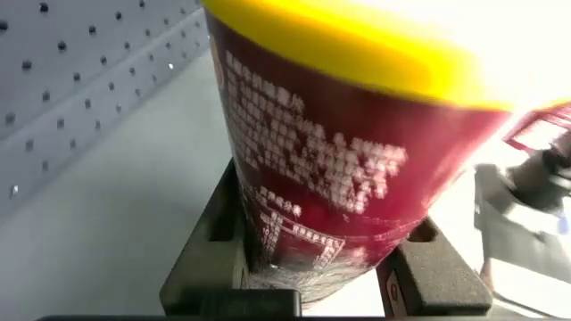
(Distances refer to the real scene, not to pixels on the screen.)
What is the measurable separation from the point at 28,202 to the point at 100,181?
0.156ft

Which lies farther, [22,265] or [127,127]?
[127,127]

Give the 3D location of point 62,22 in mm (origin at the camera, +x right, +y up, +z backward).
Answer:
(-144, 93, -189)

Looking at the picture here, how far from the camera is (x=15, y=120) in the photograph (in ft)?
0.622

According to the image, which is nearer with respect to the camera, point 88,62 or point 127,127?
point 88,62

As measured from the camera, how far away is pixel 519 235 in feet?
1.471

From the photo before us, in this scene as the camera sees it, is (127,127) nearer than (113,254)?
No

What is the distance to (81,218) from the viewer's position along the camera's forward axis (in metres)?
0.214

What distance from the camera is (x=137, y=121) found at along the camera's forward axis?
0.273 metres

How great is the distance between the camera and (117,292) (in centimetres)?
19.1

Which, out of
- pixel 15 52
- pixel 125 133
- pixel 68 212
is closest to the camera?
pixel 15 52

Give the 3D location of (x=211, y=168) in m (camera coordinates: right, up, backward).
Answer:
(-0.064, -0.002, -0.257)

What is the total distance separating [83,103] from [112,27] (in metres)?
0.064

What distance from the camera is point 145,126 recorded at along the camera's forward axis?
27.2cm

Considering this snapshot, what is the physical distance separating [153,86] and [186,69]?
0.047 metres

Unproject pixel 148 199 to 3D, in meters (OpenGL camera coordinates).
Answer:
(-0.108, -0.027, -0.231)

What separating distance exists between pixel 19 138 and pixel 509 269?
566 mm

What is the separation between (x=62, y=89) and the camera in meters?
0.209

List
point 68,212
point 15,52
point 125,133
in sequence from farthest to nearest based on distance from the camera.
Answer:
point 125,133 > point 68,212 > point 15,52

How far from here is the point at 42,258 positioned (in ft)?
0.642

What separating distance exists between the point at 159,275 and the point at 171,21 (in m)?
0.229

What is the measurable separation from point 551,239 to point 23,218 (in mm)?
650

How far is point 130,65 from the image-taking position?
0.851 ft
